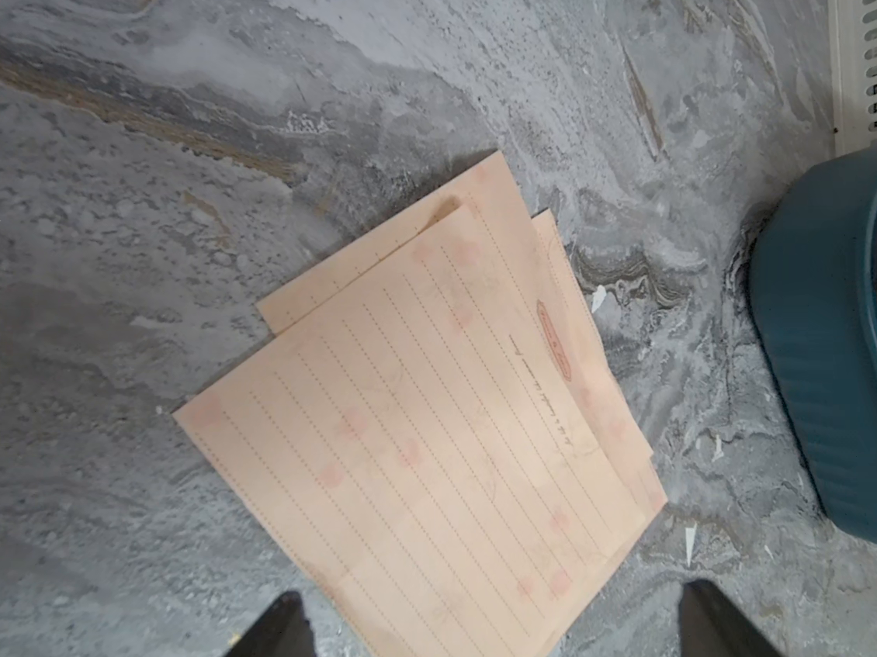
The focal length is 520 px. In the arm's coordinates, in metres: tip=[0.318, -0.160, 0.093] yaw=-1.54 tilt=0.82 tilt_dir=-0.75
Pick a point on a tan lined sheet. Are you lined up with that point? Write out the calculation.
Tan lined sheet: pixel (398, 436)
Where the gripper would land if lowered vertically: (341, 506)
Gap right in the picture ~ 0.019 m
Gap up in the picture ~ 0.018 m
Picture right, in the arm's axes = (cos(yaw), sin(yaw)) = (cos(-1.54), sin(-1.54)) = (0.031, -1.000)
Picture up, in the arm's axes = (-sin(yaw), cos(yaw)) = (1.000, 0.031)
Move = gap right * picture right + gap up * picture up = 0.019 * (0.031, -1.000) + 0.018 * (1.000, 0.031) = (0.019, -0.018) m
Goal = tip + move = (0.318, -0.160) + (0.019, -0.018) = (0.337, -0.178) m
Distance to move = sqrt(0.019**2 + (-0.018)**2) = 0.026 m
Lined up (within 0.02 m)? 0.026 >= 0.02, so no
